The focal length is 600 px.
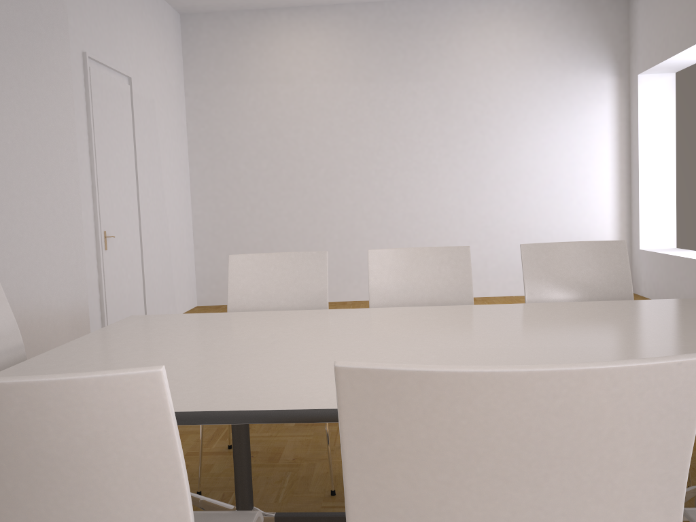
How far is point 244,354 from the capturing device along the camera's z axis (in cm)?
172

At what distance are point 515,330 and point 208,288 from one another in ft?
19.5

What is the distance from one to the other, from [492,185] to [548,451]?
21.4 ft

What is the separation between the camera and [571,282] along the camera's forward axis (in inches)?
107

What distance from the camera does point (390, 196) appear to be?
23.4 feet

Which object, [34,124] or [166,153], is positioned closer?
[34,124]

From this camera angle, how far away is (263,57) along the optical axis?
281 inches

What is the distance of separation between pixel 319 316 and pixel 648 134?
5795mm

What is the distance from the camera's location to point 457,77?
7002 millimetres

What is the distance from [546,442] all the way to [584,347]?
3.08 ft

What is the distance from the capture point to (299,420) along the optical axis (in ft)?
4.02

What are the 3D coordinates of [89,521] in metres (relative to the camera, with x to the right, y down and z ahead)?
(-0.37, 0.40, 0.87)

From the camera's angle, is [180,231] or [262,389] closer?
[262,389]

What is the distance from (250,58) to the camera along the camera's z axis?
7.14 meters

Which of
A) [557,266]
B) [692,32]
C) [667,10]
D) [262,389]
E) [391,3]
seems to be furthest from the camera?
[391,3]

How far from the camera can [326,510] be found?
2260 mm

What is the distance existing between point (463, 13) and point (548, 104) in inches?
56.3

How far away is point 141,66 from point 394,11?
9.66 ft

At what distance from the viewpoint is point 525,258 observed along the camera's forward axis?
275 centimetres

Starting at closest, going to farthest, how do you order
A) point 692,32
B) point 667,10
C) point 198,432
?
point 198,432
point 692,32
point 667,10

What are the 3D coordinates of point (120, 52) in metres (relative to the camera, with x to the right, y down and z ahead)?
(-2.08, -1.79, 5.50)

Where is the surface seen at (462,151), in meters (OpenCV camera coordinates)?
(1.34, -1.13, 7.06)
